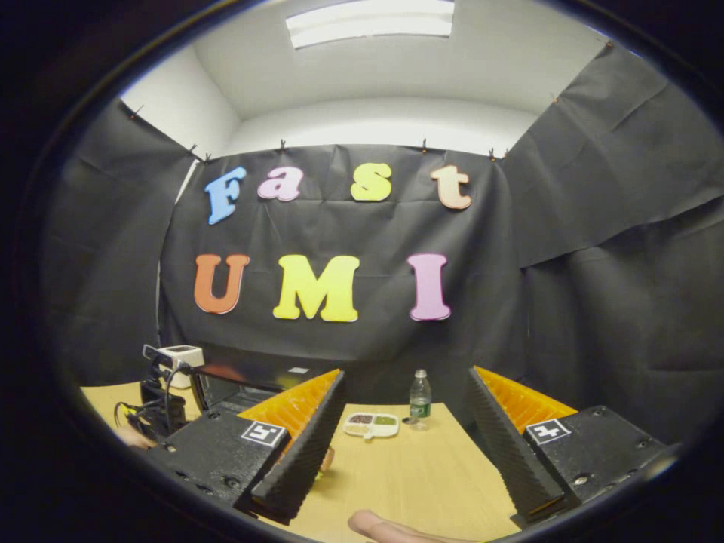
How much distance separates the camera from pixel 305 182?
1.105 meters

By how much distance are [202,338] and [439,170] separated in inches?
58.25

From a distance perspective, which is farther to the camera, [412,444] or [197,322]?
[197,322]

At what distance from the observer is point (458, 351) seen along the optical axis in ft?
2.881

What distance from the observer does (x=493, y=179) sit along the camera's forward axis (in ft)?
3.394

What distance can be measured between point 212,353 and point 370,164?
1248 millimetres

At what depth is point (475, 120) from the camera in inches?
59.28

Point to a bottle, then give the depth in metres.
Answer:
(419,400), 0.569 metres

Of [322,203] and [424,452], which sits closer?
[424,452]

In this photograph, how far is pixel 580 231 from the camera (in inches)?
20.69

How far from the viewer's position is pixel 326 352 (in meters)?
0.925

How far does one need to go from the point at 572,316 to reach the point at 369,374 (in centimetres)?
78.8

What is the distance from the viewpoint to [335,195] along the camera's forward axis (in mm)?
1103

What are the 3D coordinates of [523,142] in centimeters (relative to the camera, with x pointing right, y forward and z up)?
(73.0, 81.6, 72.4)

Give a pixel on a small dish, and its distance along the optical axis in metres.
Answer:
(371, 424), 0.596 metres

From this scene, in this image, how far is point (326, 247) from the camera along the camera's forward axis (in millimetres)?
1049

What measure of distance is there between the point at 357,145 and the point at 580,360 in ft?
4.841

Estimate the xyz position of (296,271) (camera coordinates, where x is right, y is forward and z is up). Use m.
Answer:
(-0.285, 1.022, -0.001)

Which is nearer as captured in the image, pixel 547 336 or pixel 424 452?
pixel 424 452
